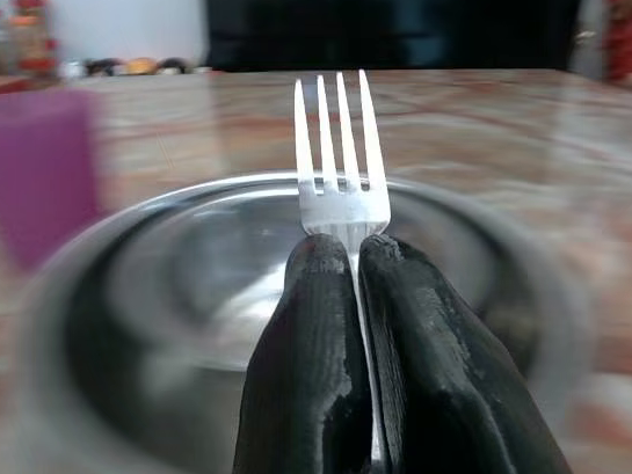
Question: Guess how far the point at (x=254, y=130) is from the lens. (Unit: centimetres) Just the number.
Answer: 47.5

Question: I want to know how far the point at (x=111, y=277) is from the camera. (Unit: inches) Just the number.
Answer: 6.0

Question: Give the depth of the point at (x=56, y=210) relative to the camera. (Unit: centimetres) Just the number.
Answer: 21.3

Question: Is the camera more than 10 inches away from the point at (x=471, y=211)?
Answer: no

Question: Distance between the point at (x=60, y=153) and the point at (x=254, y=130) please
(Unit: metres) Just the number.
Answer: 0.288

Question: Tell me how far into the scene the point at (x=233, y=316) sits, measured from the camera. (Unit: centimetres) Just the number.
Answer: 17.2

